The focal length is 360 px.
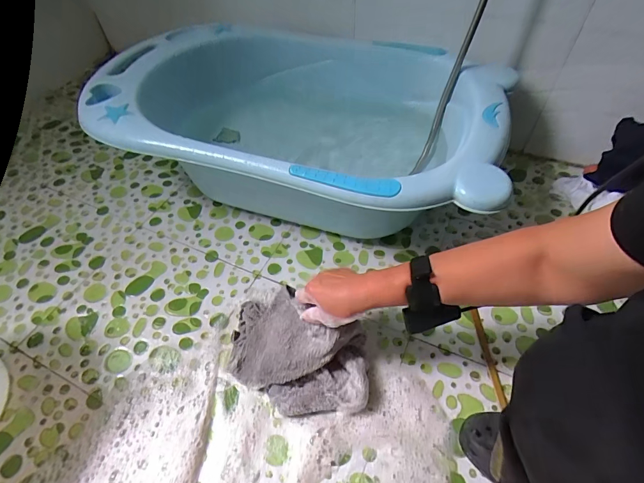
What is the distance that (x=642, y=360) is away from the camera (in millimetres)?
172

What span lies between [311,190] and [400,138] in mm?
376

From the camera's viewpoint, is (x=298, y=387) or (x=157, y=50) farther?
(x=157, y=50)

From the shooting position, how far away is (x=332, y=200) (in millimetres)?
542

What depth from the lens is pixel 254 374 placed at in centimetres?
54.8

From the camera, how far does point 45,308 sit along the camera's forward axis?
652mm

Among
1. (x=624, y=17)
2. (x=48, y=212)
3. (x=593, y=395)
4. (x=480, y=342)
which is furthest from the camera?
(x=48, y=212)

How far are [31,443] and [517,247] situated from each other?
0.699 metres

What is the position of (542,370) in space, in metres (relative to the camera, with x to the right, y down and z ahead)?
(0.125, 0.073, 0.205)

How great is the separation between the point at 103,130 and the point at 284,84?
0.442 metres

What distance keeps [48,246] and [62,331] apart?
215 millimetres

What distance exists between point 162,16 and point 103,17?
21.9cm

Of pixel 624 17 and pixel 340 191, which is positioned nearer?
pixel 340 191

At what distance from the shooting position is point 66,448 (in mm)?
512

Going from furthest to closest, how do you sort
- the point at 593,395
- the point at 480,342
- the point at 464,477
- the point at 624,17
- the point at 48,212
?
the point at 48,212 > the point at 624,17 > the point at 480,342 > the point at 464,477 > the point at 593,395

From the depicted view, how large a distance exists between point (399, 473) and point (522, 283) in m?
0.302

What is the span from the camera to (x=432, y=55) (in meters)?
0.748

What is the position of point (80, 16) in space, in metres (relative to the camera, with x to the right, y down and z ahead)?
(-0.701, -0.652, 1.046)

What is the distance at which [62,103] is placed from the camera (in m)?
1.039

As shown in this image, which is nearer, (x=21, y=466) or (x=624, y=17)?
(x=21, y=466)

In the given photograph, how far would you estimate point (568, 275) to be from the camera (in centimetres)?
34.4

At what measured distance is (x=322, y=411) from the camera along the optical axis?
526mm

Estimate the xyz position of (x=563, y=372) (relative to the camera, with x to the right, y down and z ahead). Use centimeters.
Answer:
(13.1, 7.1, 19.6)
